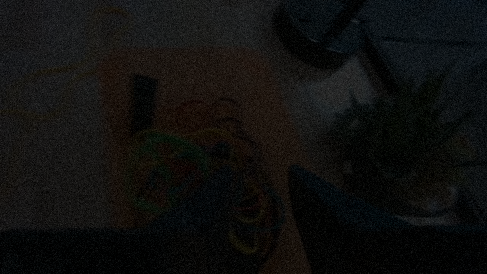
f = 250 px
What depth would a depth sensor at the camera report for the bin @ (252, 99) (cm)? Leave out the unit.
24.0
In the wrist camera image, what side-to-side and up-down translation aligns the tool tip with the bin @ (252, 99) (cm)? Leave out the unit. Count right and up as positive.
-0.1, 0.4
